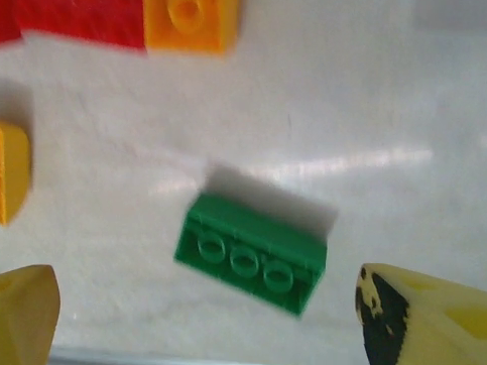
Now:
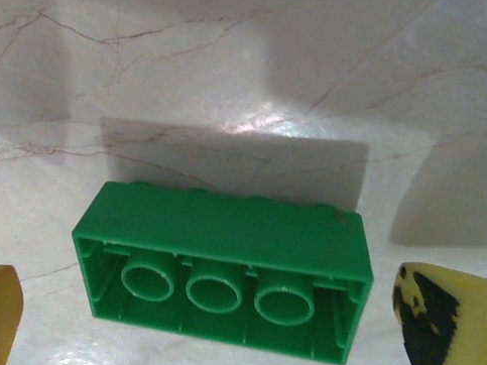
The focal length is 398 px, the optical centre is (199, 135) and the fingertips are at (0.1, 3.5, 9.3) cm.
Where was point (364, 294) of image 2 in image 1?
[319, 280]
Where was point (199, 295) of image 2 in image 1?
[236, 264]
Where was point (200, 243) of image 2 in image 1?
[246, 228]
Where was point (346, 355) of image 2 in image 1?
[301, 313]
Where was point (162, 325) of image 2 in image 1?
[210, 271]
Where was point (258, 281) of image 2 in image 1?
[269, 262]
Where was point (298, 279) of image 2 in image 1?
[289, 265]
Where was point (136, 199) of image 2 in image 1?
[219, 203]
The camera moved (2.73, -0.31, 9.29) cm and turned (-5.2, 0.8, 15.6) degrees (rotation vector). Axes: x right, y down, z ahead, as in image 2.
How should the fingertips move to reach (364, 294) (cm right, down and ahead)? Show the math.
In image 1: (319, 280)
Lens distortion: small
Corrected for the turn = (319, 280) rotated by (5.2, -0.8, -15.6) degrees = (339, 205)
Parallax in y = 205 − 294 = -89 px
Pixels from centre = 205 − 135 = 70 px
Depth = (focal length × move down − pixels from centre × move ahead) / parallax = (398 × (-0.31) − 70 × 9.29) / (-89) = (-123.38 − 650.3) / (-89) = -773.68 / (-89) = 8.7 cm
Right of the camera = (x − centre x) × depth / focal length = (364 − 199) × 8.7 / 398 = 3.6 cm
Down from the camera = (y − centre y) × depth / focal length = (294 − 135) × 8.7 / 398 = 3.5 cm
From the fingertips = (right, down, depth) − fingertips = (3.6, 3.5, 8.7) − (0.1, 3.5, 9.3) = (3.5, 0.0, -0.6) cm
Between the fingers? maybe
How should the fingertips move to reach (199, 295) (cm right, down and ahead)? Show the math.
In image 1: (236, 264)
Lens distortion: small
Corrected for the turn = (236, 264) rotated by (5.2, -0.8, -15.6) degrees = (257, 212)
Parallax in y = 212 − 295 = -83 px
Pixels from centre = 212 − 135 = 77 px
Depth = (focal length × move down − pixels from centre × move ahead) / parallax = (398 × (-0.31) − 77 × 9.29) / (-83) = (-123.38 − 715.33) / (-83) = -838.71 / (-83) = 10.1 cm
Right of the camera = (x − centre x) × depth / focal length = (199 − 199) × 10.1 / 398 = 0.0 cm
Down from the camera = (y − centre y) × depth / focal length = (295 − 135) × 10.1 / 398 = 4.1 cm
From the fingertips = (right, down, depth) − fingertips = (0.0, 4.1, 10.1) − (0.1, 3.5, 9.3) = (-0.1, 0.6, 0.8) cm
Between the fingers? yes
